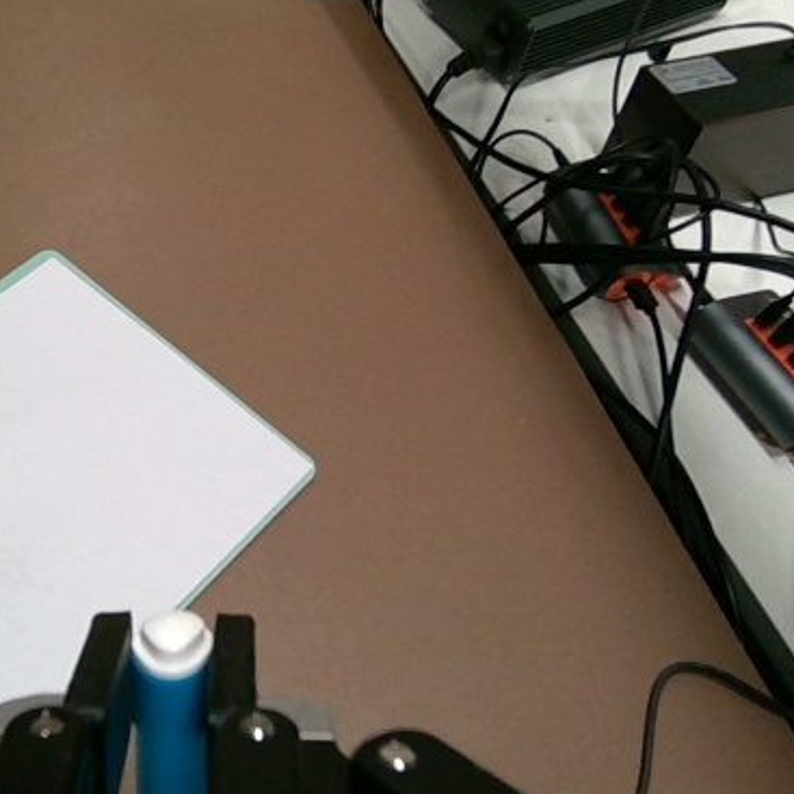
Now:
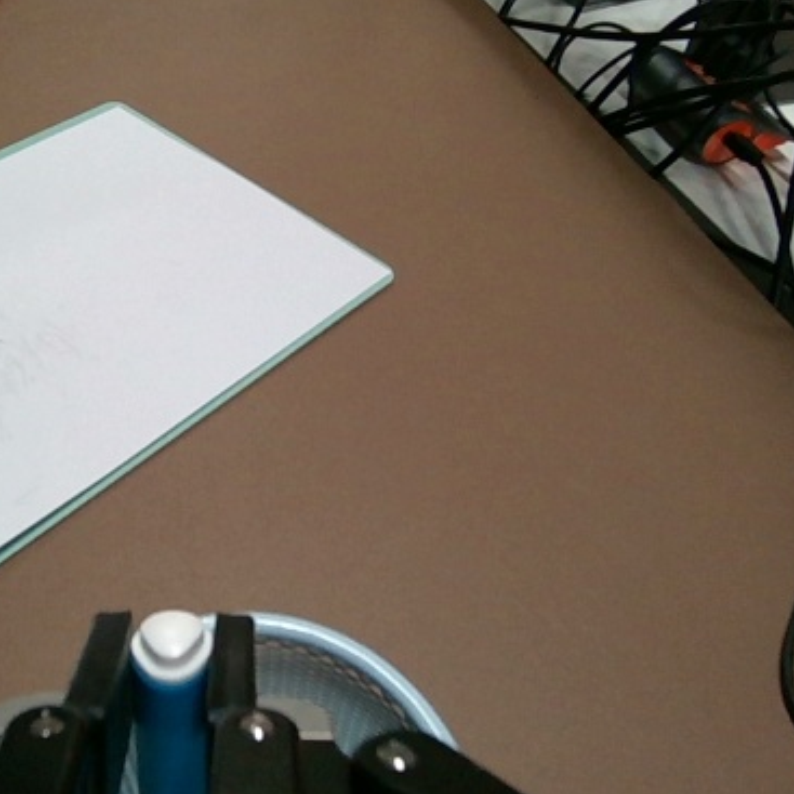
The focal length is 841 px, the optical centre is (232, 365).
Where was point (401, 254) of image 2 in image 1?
[323, 441]
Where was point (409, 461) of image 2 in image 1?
[325, 686]
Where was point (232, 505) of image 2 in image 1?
hidden
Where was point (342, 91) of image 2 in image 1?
[272, 225]
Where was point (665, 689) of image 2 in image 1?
out of view
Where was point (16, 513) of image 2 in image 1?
out of view
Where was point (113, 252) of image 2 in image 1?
[57, 455]
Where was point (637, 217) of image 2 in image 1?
[539, 381]
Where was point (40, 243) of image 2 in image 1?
out of view
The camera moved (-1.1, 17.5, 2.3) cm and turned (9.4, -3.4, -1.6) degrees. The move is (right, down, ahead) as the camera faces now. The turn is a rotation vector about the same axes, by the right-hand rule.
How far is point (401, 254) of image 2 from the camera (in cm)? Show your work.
Match in image 1: (323, 441)
Lens distortion: small
Without the rotation = (323, 441) rotated by (-9.4, 3.4, 1.6) degrees = (373, 588)
Parallax in y = 588 - 254 = 334 px
Pixels from centre = 588 - 365 = 223 px
Depth = (focal length * move down - pixels from centre * move ahead) / parallax = (841 * 17.5 - 223 * 2.3) / 334 = (14717.5 - 512.9) / 334 = 14204.6 / 334 = 42.5 cm
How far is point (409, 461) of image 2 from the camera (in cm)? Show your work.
Match in image 1: (325, 686)
Lens distortion: small
Without the rotation = (325, 686) rotated by (-9.4, 3.4, 1.6) degrees = (374, 863)
Parallax in y = 863 - 461 = 402 px
Pixels from centre = 863 - 365 = 498 px
Depth = (focal length * move down - pixels from centre * move ahead) / parallax = (841 * 17.5 - 498 * 2.3) / 402 = (14717.5 - 1145.4) / 402 = 13572.1 / 402 = 33.8 cm
